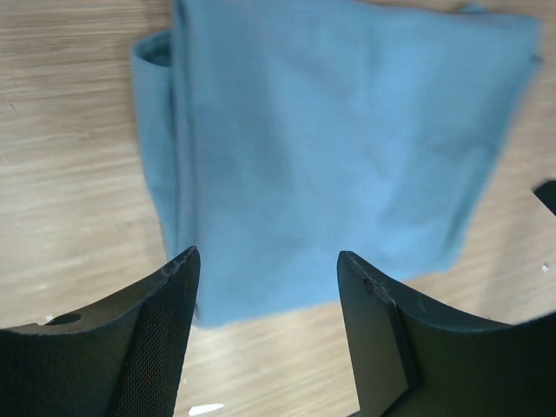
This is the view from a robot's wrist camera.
Which is the more distant of point (390, 378) and point (78, 201)?

point (78, 201)

What is the true 3D distance from point (68, 16) to point (281, 71)? Round it. Write numbers in words.

eleven centimetres

how far away is point (292, 34) from the camera in this shot
Round it. Write numbers in words.

twenty centimetres

Tell me the distance between point (346, 56) and point (390, 378). Round it. Write numbers in words.

nineteen centimetres

Distance of point (68, 16) from camera < 6.7 centimetres?

no

Given point (512, 95) and point (281, 71), return the one farther from the camera.

point (512, 95)

